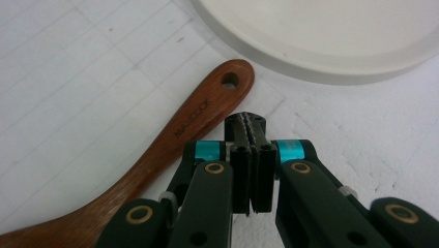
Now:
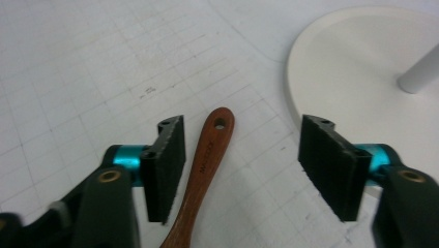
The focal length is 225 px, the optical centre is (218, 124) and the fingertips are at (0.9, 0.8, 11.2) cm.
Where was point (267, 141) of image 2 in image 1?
[160, 33]
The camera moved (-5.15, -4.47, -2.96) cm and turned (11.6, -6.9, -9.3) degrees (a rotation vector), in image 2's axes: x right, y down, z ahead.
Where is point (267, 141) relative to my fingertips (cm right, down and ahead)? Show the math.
Match in image 1: (160, 33)
Lens distortion: small
Without the rotation = (160, 33) rotated by (-11.6, 6.9, 9.3) degrees = (201, 78)
Parallax in x = 201 − 267 = -66 px
Pixels from centre = 201 − 218 = -17 px
Depth = (focal length × move right − pixels from centre × move ahead) / parallax = (225 × (-5.15) − (-17) × (-2.96)) / (-66) = (-1158.75 − 50.32) / (-66) = -1209.07 / (-66) = 18.3 cm
Right of the camera = (x − centre x) × depth / focal length = (267 − 218) × 18.3 / 225 = 4.0 cm
Down from the camera = (y − centre y) × depth / focal length = (141 − 124) × 18.3 / 225 = 1.4 cm
From the fingertips = (right, down, depth) − fingertips = (4.0, 1.4, 18.3) − (0.9, 0.8, 11.2) = (3.1, 0.6, 7.1) cm
Would closing now pinch that exact spot? no
